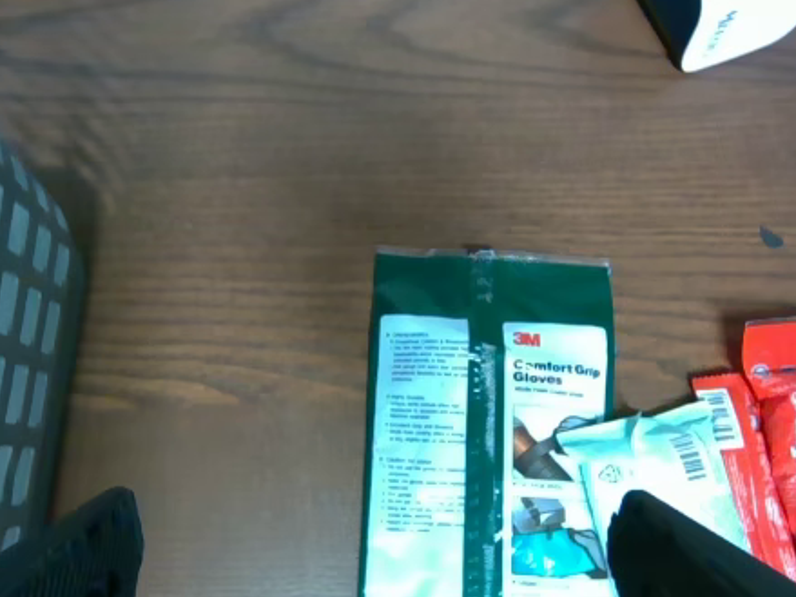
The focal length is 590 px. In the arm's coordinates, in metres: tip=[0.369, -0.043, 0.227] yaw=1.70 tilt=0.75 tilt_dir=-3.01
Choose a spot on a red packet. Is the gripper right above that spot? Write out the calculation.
Red packet: pixel (722, 389)
Spot straight below the gripper: (368, 500)
Gap right in the image ≈ 0.194 m
Gap up in the image ≈ 0.060 m
Image right, in the arm's axes = (cos(yaw), sin(yaw)) = (cos(1.70), sin(1.70)) = (-0.129, 0.992)
Image up, in the arm's axes = (-sin(yaw), cos(yaw)) = (-0.992, -0.129)
Move = gap right * image right + gap up * image up = 0.194 * (-0.129, 0.992) + 0.060 * (-0.992, -0.129) = (-0.085, 0.185) m
New position = tip + move = (0.369, -0.043) + (-0.085, 0.185) = (0.284, 0.142) m
Distance to move = sqrt((-0.085)^2 + 0.185^2) = 0.204 m
Lined up (within 0.02 m)? 0.204 >= 0.02, so no
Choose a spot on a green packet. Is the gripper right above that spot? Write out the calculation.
Green packet: pixel (494, 334)
Spot straight below the gripper: (368, 500)
Gap right in the image ≈ 0.070 m
Gap up in the image ≈ 0.091 m
Image right, in the arm's axes = (cos(yaw), sin(yaw)) = (cos(1.70), sin(1.70)) = (-0.129, 0.992)
Image up, in the arm's axes = (-sin(yaw), cos(yaw)) = (-0.992, -0.129)
Move = gap right * image right + gap up * image up = 0.070 * (-0.129, 0.992) + 0.091 * (-0.992, -0.129) = (-0.099, 0.058) m
New position = tip + move = (0.369, -0.043) + (-0.099, 0.058) = (0.270, 0.015) m
Distance to move = sqrt((-0.099)^2 + 0.058^2) = 0.115 m
Lined up (within 0.02 m)? 0.115 >= 0.02, so no
